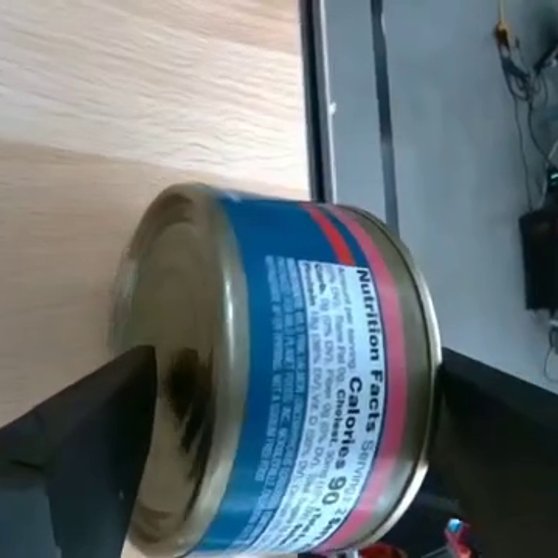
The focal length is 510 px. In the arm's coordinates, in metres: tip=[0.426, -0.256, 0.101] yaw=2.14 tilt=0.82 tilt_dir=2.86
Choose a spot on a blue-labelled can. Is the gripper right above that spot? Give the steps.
Blue-labelled can: pixel (313, 372)
Where the gripper would land: (291, 367)
Offset right in the picture ~ -0.016 m (measured in the arm's xy plane; from this camera angle, the point appears right of the landing spot)
Offset up in the picture ~ -0.001 m
Picture right, in the arm's axes = (cos(yaw), sin(yaw)) = (cos(2.14), sin(2.14)) = (-0.539, 0.842)
Picture up, in the arm's axes = (-sin(yaw), cos(yaw)) = (-0.842, -0.539)
Move = offset right * picture right + offset up * picture up = -0.016 * (-0.539, 0.842) + (-0.001) * (-0.842, -0.539) = (0.009, -0.013) m
New position = tip + move = (0.426, -0.256) + (0.009, -0.013) = (0.435, -0.269) m
Length of the move = sqrt(0.009**2 + (-0.013)**2) = 0.016 m
Lined up (within 0.02 m)? 0.016 < 0.02, so yes
